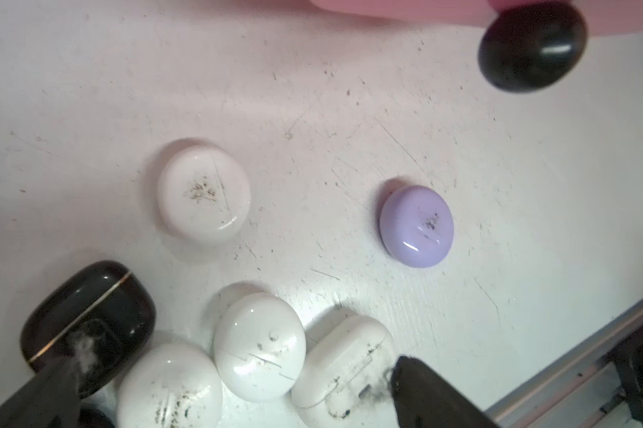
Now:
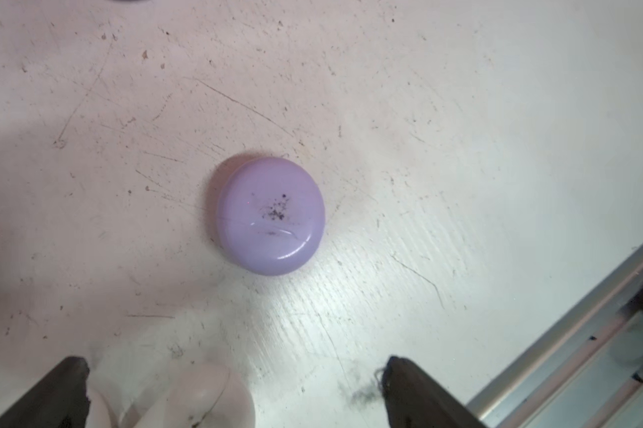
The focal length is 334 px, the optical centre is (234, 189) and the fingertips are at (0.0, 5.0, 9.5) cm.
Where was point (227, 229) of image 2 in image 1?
[396, 226]
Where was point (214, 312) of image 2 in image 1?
[364, 283]
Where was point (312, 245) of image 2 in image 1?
[446, 252]
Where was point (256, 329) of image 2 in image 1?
[388, 304]
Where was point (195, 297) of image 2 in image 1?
[354, 269]
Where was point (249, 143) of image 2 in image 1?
[401, 173]
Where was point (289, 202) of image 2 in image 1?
[438, 219]
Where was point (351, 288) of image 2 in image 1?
[448, 292]
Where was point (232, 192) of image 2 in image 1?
[403, 202]
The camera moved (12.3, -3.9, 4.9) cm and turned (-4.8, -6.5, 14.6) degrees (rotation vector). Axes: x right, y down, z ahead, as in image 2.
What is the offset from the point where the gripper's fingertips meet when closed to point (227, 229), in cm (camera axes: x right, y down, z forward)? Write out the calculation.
In image 1: (396, 226)
Lens distortion: small
Without the rotation = (396, 226) rotated by (4.8, 6.5, -14.6) degrees = (446, 150)
Parallax in x = 446 - 227 = 219 px
Pixels from centre = 446 - 234 = 212 px
Depth = (focal length · move right - pixels from centre · move ahead) / parallax = (334 · 12.3 - 212 · 4.9) / 219 = (4108.2 - 1038.8) / 219 = 3069.4 / 219 = 14.0 cm
Right of the camera = (x - centre x) · depth / focal length = (227 - 234) · 14.0 / 334 = -0.3 cm
Down from the camera = (y - centre y) · depth / focal length = (229 - 189) · 14.0 / 334 = 1.7 cm
Offset = (right, down, depth) - fingertips = (-0.3, 1.7, 14.0) - (0.0, 5.0, 9.5) = (-0.3, -3.3, 4.5) cm
Between the fingers? no
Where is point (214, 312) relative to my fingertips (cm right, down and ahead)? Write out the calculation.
In image 1: (364, 283)
Lens distortion: small
Without the rotation = (364, 283) rotated by (4.8, 6.5, -14.6) degrees = (424, 216)
Parallax in x = 424 - 214 = 210 px
Pixels from centre = 424 - 234 = 190 px
Depth = (focal length · move right - pixels from centre · move ahead) / parallax = (334 · 12.3 - 190 · 4.9) / 210 = (4108.2 - 931) / 210 = 3177.2 / 210 = 15.1 cm
Right of the camera ≈ -0.9 cm
Down from the camera ≈ 5.2 cm
Offset = (right, down, depth) - fingertips = (-0.9, 5.2, 15.1) - (0.0, 5.0, 9.5) = (-0.9, 0.2, 5.6) cm
Between the fingers? no
